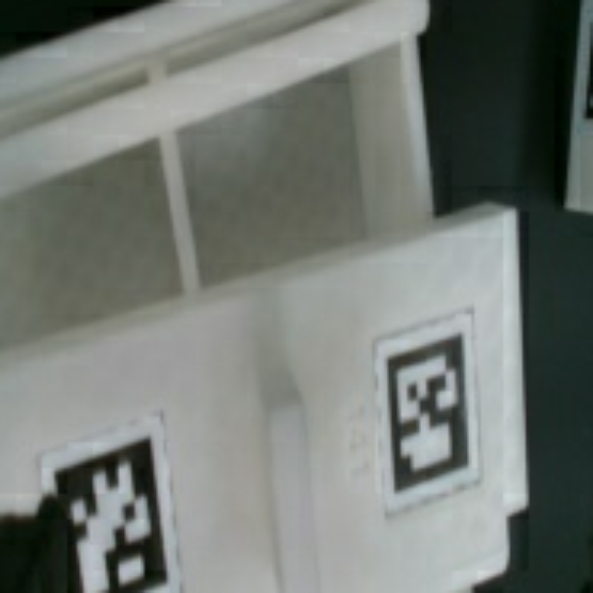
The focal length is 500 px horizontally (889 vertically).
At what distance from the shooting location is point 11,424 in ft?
0.351

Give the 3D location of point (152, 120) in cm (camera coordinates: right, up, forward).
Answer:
(-3.1, 2.2, 11.0)

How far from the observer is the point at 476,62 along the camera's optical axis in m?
0.182

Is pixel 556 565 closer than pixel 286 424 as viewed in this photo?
No

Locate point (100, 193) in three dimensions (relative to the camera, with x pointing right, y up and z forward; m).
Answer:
(-0.059, 0.017, 0.154)

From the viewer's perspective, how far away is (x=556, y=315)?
199mm

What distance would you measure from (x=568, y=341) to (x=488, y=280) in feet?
0.324

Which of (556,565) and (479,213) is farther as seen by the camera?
(556,565)

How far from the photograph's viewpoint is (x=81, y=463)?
0.363 ft

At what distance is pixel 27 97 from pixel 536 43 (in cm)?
16.9

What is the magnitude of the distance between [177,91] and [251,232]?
57 mm

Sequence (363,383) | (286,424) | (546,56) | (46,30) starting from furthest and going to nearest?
(546,56)
(46,30)
(363,383)
(286,424)

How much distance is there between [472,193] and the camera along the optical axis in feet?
0.610

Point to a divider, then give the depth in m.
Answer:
[184,203], 0.120 m

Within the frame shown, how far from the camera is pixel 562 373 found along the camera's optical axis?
0.202m

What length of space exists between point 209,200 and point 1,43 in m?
0.064

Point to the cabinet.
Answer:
[261, 411]

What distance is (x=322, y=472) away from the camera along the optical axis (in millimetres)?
121

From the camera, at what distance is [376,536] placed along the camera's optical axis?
12.6 cm
